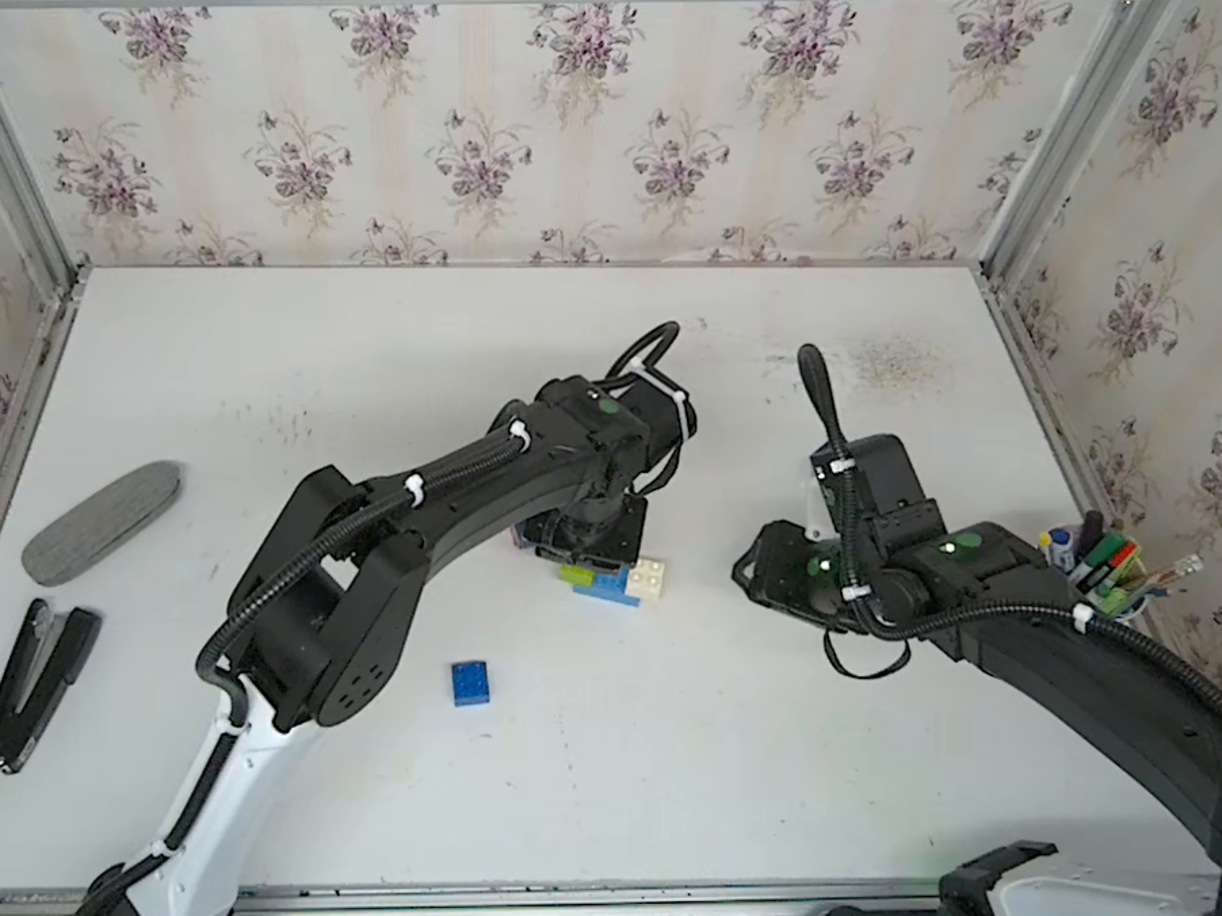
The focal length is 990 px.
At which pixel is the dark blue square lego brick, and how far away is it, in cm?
(470, 676), 87.7 cm
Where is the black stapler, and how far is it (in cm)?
(54, 649), 88.0 cm
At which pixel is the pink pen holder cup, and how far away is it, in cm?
(1110, 573), 84.8 cm
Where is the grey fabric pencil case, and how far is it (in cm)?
(87, 530), 94.6 cm
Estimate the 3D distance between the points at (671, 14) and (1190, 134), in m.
0.52
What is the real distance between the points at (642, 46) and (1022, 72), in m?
0.41
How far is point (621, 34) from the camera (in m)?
1.04
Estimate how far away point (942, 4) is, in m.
1.02
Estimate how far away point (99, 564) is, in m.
0.95
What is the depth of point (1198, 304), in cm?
95.1
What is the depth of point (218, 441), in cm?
106.1
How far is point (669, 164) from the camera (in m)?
1.16
